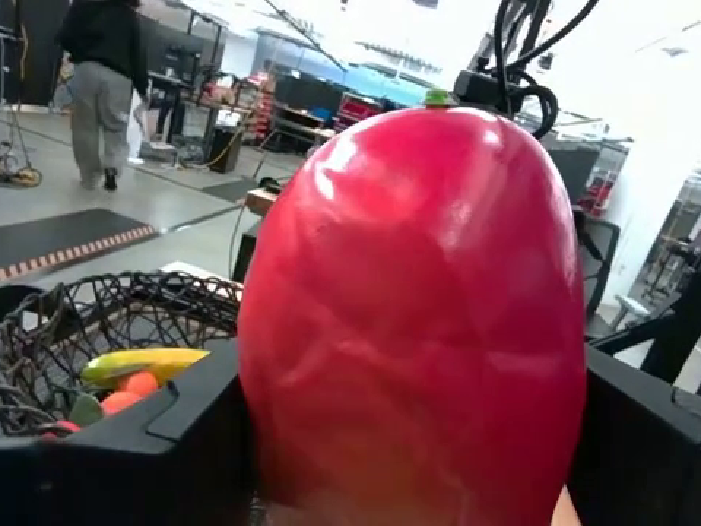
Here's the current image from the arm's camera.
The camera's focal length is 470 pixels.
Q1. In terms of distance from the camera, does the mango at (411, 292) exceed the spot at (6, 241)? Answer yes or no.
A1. No.

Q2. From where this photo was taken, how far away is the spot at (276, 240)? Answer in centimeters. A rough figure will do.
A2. Around 8 cm.

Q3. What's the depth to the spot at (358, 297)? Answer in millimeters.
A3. Around 69 mm.

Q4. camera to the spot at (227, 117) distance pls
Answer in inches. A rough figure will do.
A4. Around 222 in.

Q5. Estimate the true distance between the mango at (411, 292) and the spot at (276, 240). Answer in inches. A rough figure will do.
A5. Around 1 in.

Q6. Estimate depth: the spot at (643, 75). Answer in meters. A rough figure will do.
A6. Around 4.55 m.

